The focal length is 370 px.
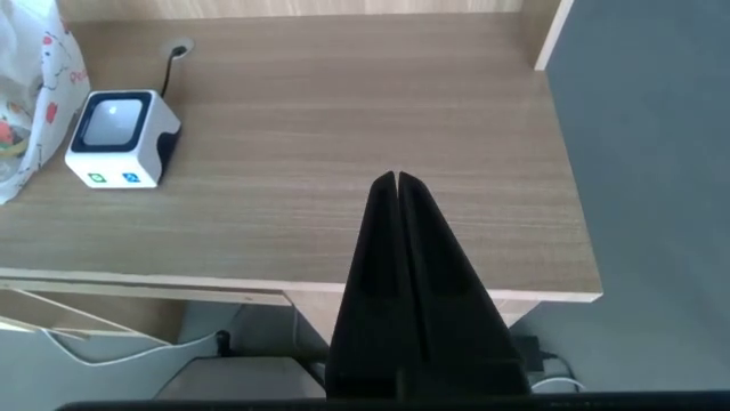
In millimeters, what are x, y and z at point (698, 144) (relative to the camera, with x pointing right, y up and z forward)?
(1220, 218, 1342)

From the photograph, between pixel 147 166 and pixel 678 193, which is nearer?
pixel 147 166

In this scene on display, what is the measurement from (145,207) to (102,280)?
99 mm

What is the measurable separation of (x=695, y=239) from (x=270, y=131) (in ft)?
4.490

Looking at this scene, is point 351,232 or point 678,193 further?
point 678,193

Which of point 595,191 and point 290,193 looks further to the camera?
point 595,191

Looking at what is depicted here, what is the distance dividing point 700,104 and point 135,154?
189.6cm

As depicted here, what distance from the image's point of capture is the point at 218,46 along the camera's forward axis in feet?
2.066

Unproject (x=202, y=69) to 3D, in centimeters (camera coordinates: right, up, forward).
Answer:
(-26.2, 22.0, 60.2)

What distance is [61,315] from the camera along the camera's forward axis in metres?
1.021

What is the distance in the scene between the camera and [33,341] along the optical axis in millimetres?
1128

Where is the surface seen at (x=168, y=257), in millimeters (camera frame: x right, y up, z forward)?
(-228, -62, 433)

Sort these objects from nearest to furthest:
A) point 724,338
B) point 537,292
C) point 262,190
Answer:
point 537,292, point 262,190, point 724,338

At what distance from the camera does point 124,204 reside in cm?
47.4

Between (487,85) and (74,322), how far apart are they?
1247 mm

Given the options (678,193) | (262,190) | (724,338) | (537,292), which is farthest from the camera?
(678,193)

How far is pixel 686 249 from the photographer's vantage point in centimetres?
115.9

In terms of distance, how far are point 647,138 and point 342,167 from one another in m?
1.411

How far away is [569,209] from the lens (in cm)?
43.9

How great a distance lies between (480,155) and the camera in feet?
1.586

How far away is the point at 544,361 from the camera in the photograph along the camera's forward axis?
1.033 metres

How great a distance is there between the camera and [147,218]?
461 mm

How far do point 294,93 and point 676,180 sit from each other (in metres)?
1.389
